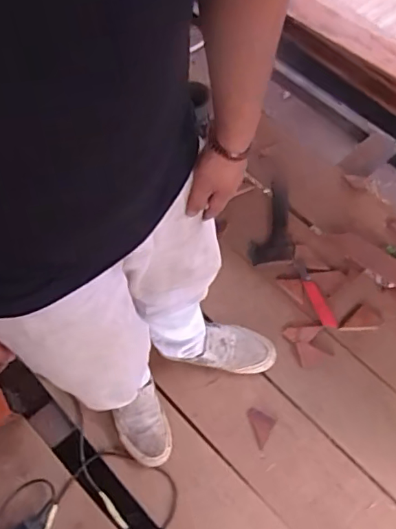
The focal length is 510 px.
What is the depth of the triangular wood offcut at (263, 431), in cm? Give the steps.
Opposite edges: (274, 417), (258, 449)
True size ≈ 8.3 cm
Apparent size = √((274 − 258)² + (449 − 417)²) = 36 px
Depth = focal length × true size ÷ apparent size = 510 × 8.3 ÷ 36 = 117.6 cm
